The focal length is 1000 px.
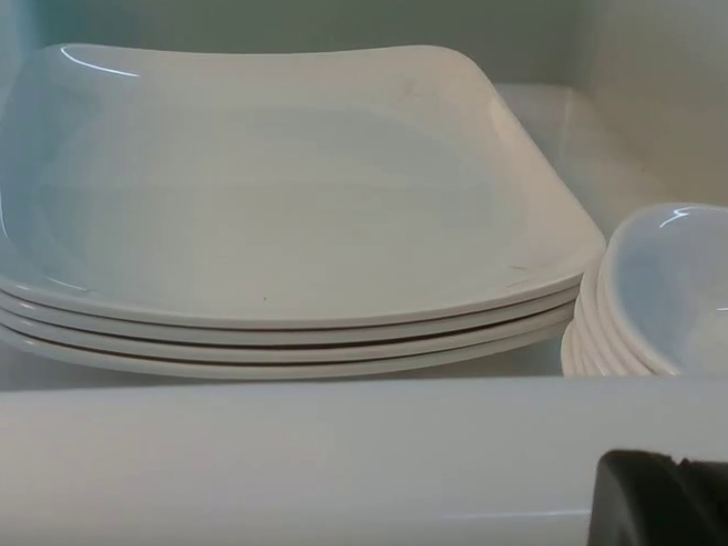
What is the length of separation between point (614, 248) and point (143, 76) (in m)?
0.269

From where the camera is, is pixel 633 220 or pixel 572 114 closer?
pixel 633 220

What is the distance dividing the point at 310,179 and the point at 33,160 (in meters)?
0.120

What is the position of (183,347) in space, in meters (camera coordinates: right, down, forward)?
(-0.058, 0.024, 0.321)

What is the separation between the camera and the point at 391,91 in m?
0.516

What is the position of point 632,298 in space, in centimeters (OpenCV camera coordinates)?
(8.6, 0.8, 32.9)

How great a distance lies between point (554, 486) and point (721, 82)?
386mm

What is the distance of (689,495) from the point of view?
105mm

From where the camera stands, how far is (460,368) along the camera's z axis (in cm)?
36.5

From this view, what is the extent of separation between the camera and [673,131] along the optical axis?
1.699ft

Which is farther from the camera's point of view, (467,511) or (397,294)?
(397,294)

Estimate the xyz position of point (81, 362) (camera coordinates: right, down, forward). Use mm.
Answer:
(-92, 29, 321)

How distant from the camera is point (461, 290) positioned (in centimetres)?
37.5

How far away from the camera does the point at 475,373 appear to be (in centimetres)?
36.8

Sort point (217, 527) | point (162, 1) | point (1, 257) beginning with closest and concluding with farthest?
point (217, 527) < point (1, 257) < point (162, 1)

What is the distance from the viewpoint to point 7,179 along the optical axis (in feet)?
1.296

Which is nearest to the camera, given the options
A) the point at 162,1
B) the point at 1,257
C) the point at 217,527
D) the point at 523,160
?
the point at 217,527

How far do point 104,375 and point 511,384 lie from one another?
0.712 feet

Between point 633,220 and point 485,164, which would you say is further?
point 485,164

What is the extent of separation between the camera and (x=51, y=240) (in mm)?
372

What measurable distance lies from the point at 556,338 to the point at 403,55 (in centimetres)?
22.4

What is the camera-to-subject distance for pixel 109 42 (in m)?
0.564

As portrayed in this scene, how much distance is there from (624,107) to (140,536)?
1.611 feet
